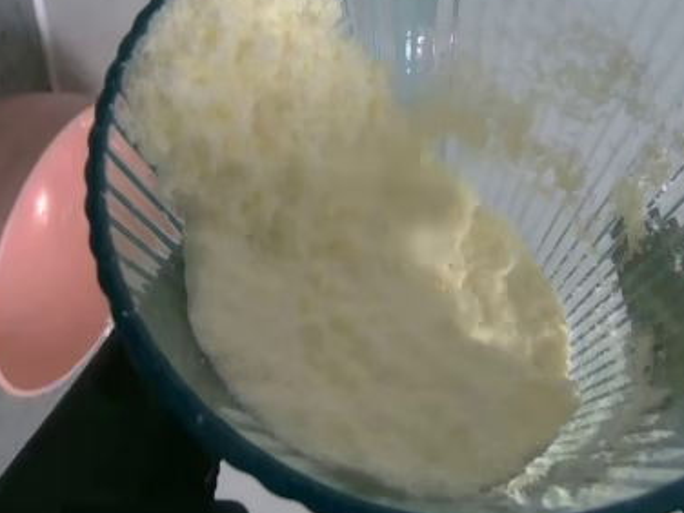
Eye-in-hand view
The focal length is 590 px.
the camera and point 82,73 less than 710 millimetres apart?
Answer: Yes.
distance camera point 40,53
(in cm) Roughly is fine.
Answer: About 33 centimetres.
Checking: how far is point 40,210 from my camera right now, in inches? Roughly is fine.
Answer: About 13 inches.
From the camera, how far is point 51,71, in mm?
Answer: About 342 millimetres.
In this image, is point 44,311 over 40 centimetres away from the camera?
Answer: No.
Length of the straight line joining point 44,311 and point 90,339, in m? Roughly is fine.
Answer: About 0.03 metres.
